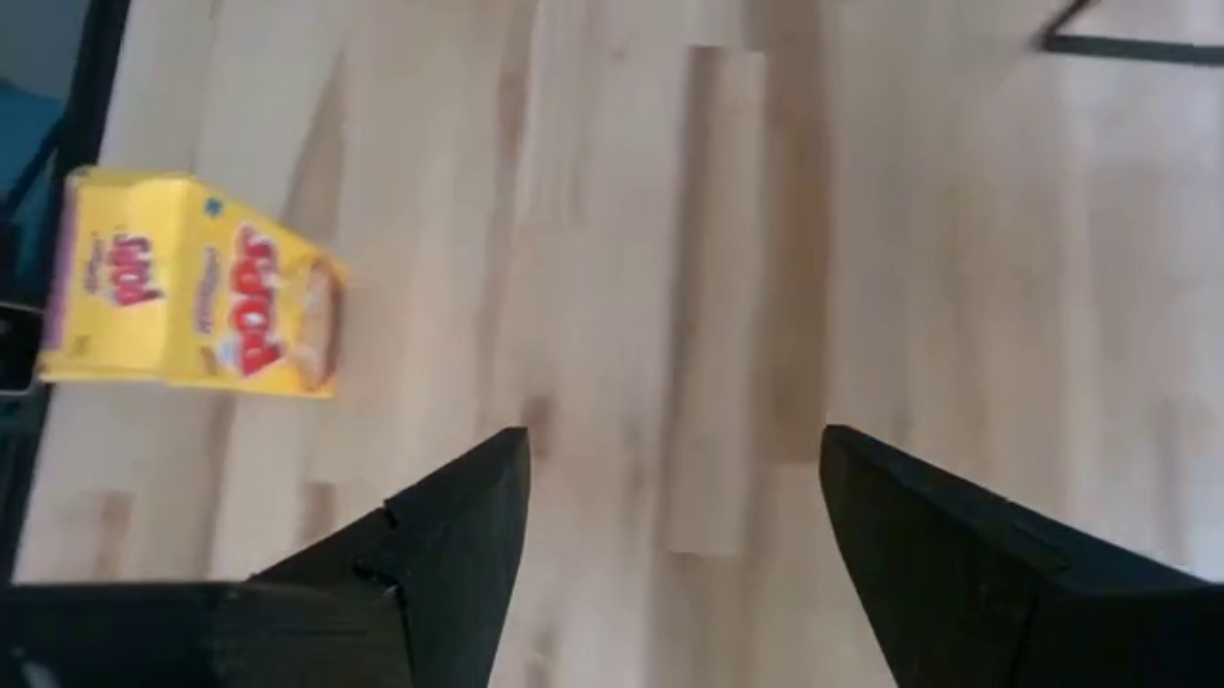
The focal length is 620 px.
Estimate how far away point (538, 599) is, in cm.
31.1
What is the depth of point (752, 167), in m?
0.344
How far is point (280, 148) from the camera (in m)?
0.339
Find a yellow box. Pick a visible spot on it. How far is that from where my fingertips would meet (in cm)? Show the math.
Where the fingertips would meet: at (684, 449), depth ≈ 10.9 cm
Yellow box: at (197, 299), depth ≈ 21.8 cm
Ahead = object depth - fingertip depth = 21.8 - 10.9 = 10.9 cm
Right of the fingertips ≈ -16.2 cm
Down from the fingertips ≈ -3.4 cm
Distance = √(ahead² + right² + down²) = √(10.9² + (-16.2)² + (-3.4)²) = 19.8 cm
